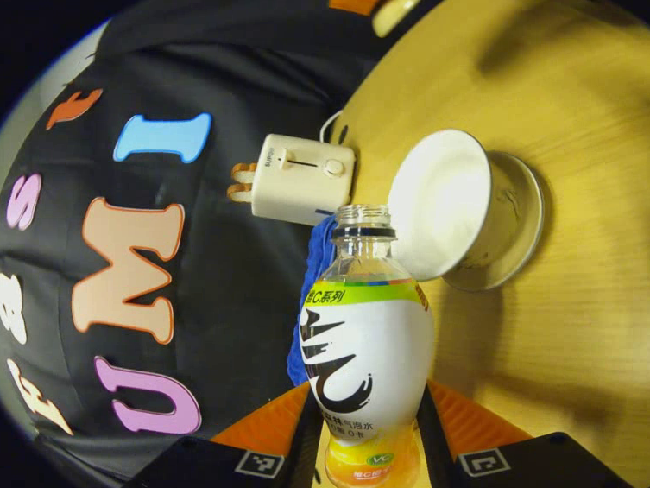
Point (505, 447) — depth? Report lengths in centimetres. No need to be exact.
5 cm or so.
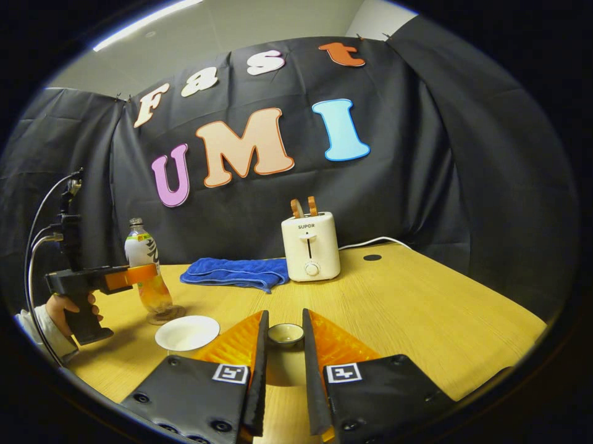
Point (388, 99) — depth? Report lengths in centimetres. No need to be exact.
60 cm or so.
